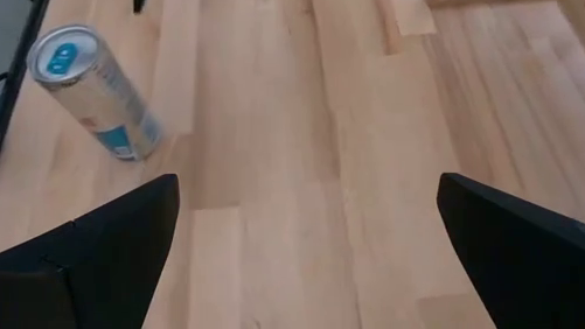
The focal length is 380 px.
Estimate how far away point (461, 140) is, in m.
0.361
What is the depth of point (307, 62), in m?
0.414
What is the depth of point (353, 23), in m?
0.440
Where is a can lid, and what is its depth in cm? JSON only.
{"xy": [63, 54], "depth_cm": 25.9}
